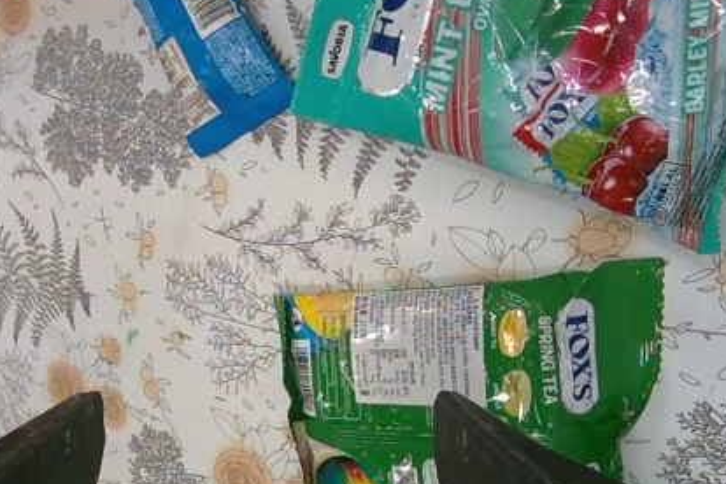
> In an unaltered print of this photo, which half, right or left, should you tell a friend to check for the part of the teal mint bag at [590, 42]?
right
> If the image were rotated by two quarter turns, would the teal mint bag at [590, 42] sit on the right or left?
left
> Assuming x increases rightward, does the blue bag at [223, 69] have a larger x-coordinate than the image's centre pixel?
no
